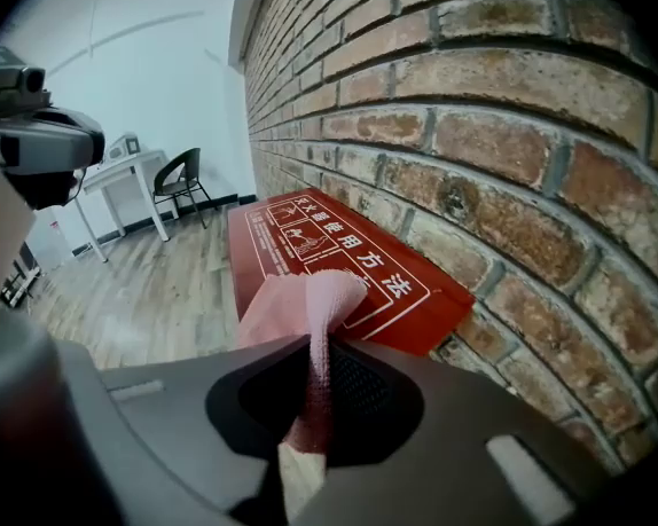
[request] distance the chair @ <185, 181> and the cloth @ <312, 309>
(in meters) Number only.
[reply] 1.853
[request] Tell me: the box @ <352, 256> or the cloth @ <312, 309>, which is nearer the camera?
[reply] cloth
[request] Give me the range from the camera to the chair @ <185, 181>. (in meters) Number only.
[reply] 1.190
[request] What's the z-distance of pixel <265, 189> from the camera? (in meters) Number only.
[reply] 1.120
[request] What's the as-the-crow-flies distance from the box @ <352, 256> to pixel <163, 267>? (in meters) Number only.
[reply] 1.388
[request] Measure how far pixel <265, 189> and pixel <436, 132> are from each other. (in meters) Number only.
[reply] 1.203
